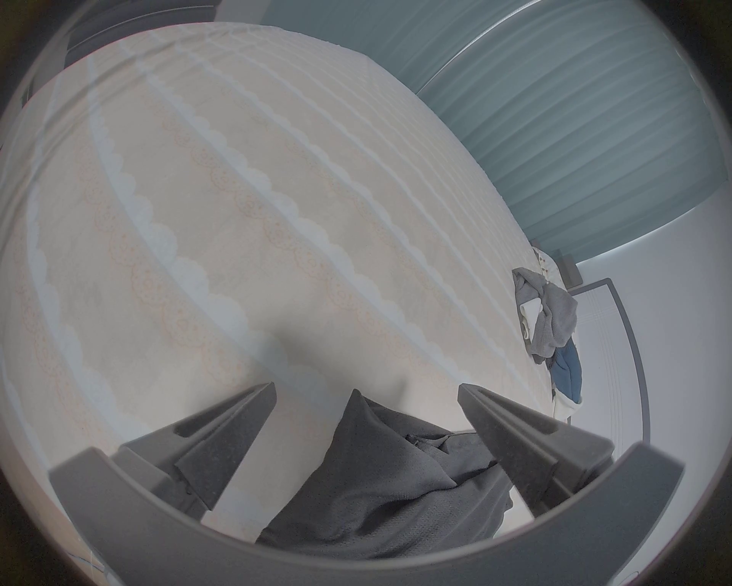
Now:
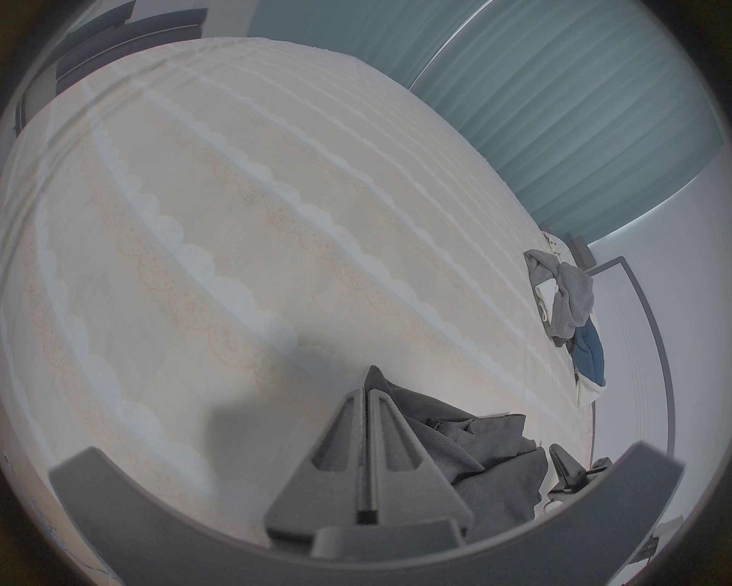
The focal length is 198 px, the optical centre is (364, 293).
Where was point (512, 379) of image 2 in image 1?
hidden
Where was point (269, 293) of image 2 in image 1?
[263, 313]
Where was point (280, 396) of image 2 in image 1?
[271, 413]
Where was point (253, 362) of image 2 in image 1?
[245, 381]
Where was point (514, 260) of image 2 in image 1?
[502, 278]
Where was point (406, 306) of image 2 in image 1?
[394, 328]
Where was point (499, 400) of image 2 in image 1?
hidden
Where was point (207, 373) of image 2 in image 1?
[202, 390]
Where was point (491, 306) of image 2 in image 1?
[475, 326]
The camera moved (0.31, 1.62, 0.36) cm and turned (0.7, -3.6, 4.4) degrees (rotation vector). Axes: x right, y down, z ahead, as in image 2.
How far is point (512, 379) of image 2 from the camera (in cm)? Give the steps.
Same point in image 1: hidden, so can't triangulate
Estimated depth ≈ 18.8 cm
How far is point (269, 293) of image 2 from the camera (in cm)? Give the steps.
Same point in image 1: (263, 313)
Lens distortion: too large to triangulate
Estimated depth ≈ 10.1 cm
